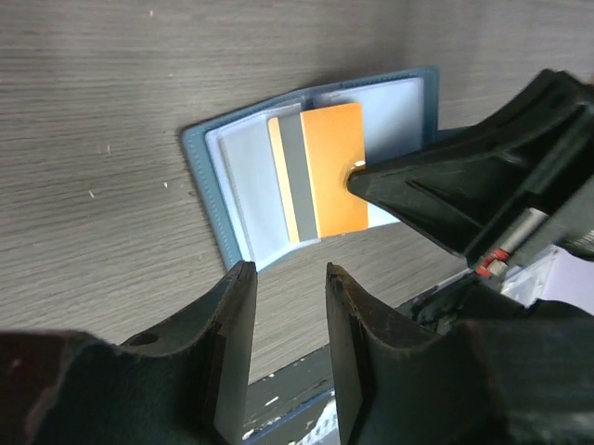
the spot at (332, 401) camera distance: 0.364 meters.
the spot at (504, 246) camera distance: 0.193 meters.
the spot at (451, 207) camera distance: 0.205 meters.
the spot at (512, 313) camera distance: 0.399 meters.
the spot at (71, 371) camera distance: 0.031 meters.
